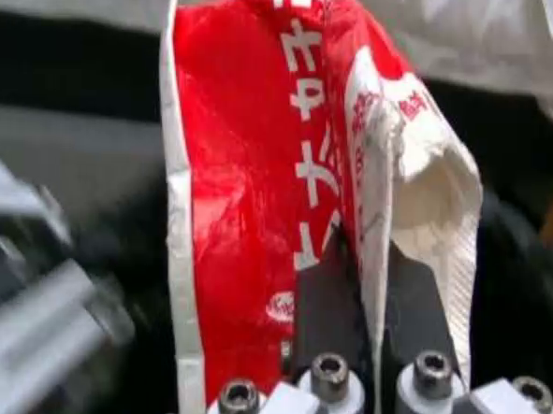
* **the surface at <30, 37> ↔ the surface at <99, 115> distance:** 91 mm
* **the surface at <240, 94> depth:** 154 mm
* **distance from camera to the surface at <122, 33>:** 537 mm
